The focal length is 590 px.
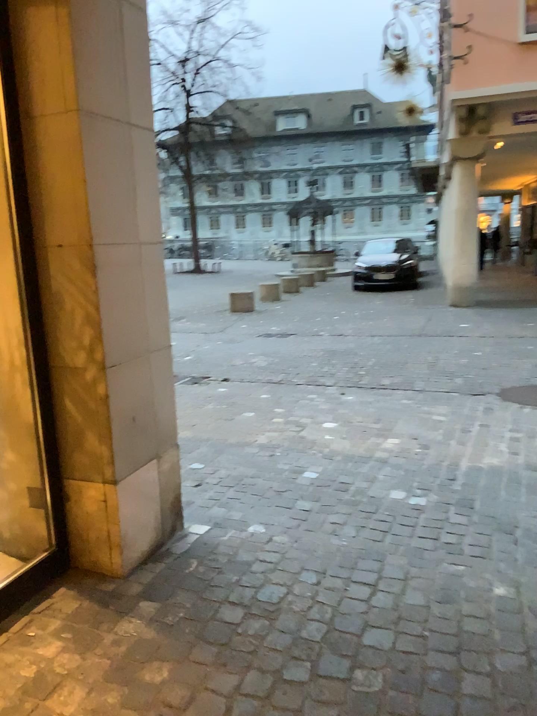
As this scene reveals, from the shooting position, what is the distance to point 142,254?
92.4 inches

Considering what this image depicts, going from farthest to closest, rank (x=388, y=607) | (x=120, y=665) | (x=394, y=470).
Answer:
1. (x=394, y=470)
2. (x=388, y=607)
3. (x=120, y=665)

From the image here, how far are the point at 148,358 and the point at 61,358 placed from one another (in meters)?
0.36

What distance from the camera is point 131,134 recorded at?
2248mm

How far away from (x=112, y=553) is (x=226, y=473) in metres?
1.27

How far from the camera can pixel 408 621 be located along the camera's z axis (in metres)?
2.01

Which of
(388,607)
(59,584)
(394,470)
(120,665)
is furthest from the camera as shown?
(394,470)

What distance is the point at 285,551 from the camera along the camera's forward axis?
252 cm

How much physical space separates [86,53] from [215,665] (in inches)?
81.5

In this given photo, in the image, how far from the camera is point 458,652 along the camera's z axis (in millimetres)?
1847

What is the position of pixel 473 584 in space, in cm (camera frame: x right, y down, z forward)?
(77, 88, 224)

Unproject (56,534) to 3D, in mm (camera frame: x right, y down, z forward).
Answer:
(-857, 746, 2406)

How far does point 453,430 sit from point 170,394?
7.57 ft

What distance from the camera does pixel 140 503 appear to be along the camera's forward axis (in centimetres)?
243

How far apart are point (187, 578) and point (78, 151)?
1.63 m

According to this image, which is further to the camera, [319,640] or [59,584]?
[59,584]

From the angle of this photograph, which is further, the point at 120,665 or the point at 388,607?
the point at 388,607

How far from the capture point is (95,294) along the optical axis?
216cm

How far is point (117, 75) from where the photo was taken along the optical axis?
2.18 metres

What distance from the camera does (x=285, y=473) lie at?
3457 mm

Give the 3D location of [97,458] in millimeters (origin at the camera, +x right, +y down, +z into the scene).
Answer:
(-648, 415, 2268)

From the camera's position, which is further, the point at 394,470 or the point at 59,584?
the point at 394,470

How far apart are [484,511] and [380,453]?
0.93 metres
